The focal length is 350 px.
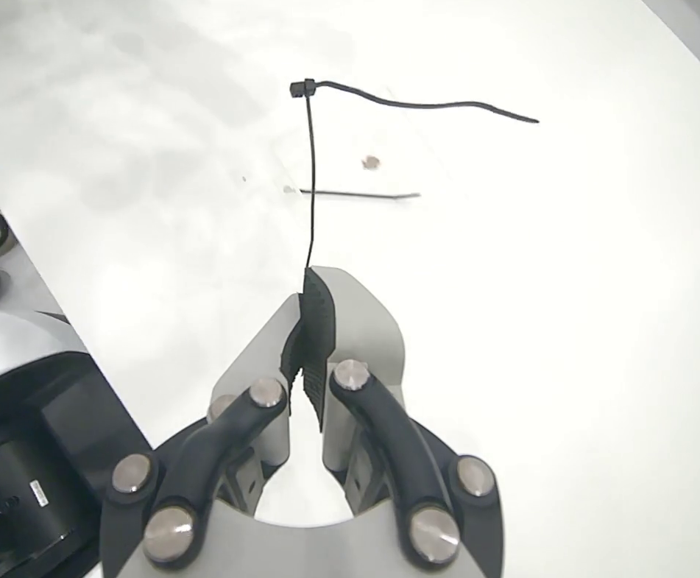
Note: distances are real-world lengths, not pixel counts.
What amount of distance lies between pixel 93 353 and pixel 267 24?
284 millimetres

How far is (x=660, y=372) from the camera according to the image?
289 mm

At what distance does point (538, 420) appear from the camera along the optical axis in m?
0.265

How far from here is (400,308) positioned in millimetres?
260

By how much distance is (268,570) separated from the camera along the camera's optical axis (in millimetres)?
55

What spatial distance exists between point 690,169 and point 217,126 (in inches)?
16.47

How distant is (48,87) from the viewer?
23.8 cm

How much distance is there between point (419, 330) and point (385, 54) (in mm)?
230

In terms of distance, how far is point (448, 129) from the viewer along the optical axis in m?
0.291

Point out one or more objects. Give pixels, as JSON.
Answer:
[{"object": "tie", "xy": [311, 182]}]

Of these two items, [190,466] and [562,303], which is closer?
[190,466]

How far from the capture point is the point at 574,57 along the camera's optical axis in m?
0.327

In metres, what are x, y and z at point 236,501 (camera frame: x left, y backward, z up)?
(0.023, -0.075, -0.043)

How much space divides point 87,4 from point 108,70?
71 mm

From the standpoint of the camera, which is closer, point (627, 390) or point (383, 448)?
point (383, 448)

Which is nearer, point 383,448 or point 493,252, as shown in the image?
point 383,448

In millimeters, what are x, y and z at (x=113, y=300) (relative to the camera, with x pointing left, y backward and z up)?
(155, -226, -8)

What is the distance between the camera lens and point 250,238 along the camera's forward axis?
0.249 meters
